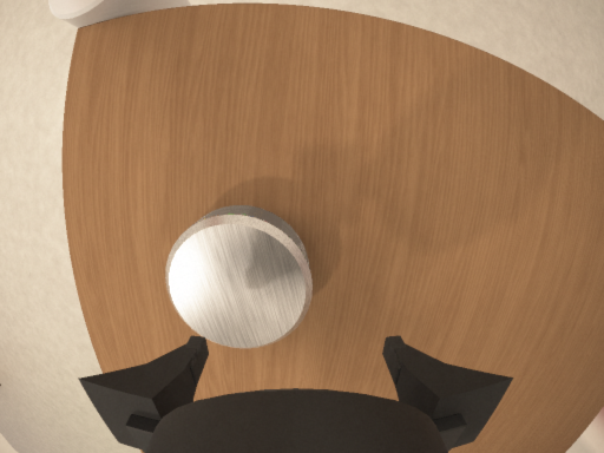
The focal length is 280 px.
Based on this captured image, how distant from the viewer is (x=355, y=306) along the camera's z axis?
0.193 meters

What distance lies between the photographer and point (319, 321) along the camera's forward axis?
19.4 cm

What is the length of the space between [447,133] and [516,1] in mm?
1624

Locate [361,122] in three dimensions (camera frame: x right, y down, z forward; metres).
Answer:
(0.036, -0.064, 0.161)

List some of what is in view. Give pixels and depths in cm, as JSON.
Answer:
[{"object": "can", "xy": [240, 277], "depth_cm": 14.5}]

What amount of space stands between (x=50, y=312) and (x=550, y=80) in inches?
119.34

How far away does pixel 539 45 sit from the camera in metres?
0.875

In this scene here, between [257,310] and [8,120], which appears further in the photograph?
[8,120]

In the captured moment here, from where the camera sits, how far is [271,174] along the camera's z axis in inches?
6.57

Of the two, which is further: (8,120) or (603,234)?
(8,120)

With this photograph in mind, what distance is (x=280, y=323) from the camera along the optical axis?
15.3cm

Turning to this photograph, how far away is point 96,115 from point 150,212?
0.083 m

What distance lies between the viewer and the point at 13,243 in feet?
3.264

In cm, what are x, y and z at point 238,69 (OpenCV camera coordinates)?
(-3.8, -9.5, 14.9)

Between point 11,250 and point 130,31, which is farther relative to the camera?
point 11,250

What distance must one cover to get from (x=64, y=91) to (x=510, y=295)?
1.562 m

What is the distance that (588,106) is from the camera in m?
0.958

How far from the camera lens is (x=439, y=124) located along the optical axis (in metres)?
0.163
